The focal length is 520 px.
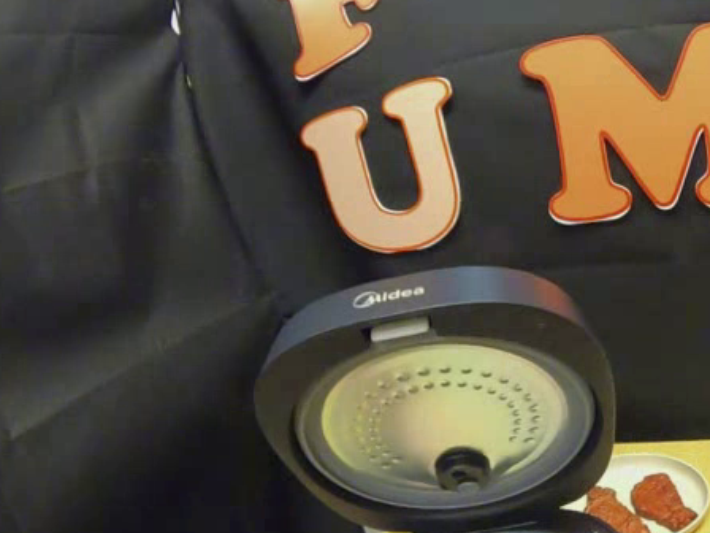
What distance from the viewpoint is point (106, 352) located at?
79.2 centimetres

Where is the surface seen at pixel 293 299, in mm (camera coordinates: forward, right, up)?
(1162, -141, -79)

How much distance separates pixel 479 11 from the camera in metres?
0.715

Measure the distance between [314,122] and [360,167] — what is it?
0.531 feet

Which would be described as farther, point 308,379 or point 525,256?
point 525,256

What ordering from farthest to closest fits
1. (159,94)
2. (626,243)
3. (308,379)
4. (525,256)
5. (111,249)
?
(159,94), (111,249), (525,256), (626,243), (308,379)

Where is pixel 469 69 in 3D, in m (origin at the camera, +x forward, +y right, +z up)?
(0.746, 0.154, 0.362)

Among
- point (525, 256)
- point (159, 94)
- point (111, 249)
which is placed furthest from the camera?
point (159, 94)

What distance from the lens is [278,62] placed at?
1.029 metres

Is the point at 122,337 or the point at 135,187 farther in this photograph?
the point at 135,187

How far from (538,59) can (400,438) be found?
2.050 ft

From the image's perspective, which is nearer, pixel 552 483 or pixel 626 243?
pixel 552 483

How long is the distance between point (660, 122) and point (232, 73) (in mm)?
934

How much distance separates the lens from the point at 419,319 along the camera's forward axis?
263 mm

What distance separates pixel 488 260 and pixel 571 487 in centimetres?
51.2

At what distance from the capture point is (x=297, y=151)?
3.547ft

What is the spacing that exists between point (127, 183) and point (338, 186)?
0.430m

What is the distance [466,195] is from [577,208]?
188 millimetres

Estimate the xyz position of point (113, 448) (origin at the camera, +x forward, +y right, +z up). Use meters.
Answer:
(0.725, -0.423, -0.297)

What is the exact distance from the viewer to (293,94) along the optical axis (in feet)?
3.329

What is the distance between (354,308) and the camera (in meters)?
0.277

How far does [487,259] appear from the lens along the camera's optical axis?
0.798 m

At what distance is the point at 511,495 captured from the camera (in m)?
0.350
